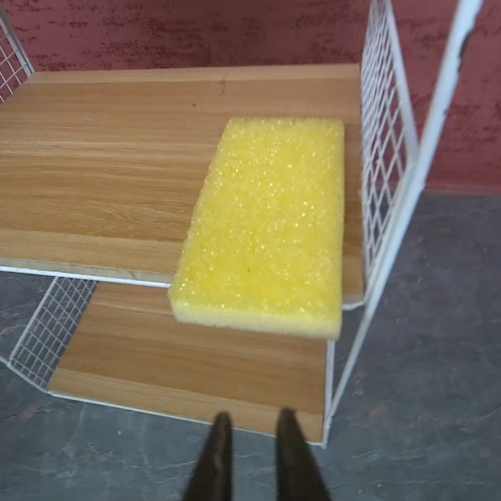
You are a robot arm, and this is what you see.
Need depth of the rectangular yellow foam sponge @ <261, 259> from the camera. I need it in m. Answer: 0.153 metres
Planning a pinch grasp: is the rectangular yellow foam sponge @ <261, 259> narrower than the 0.04 metres finger gap? Answer: No
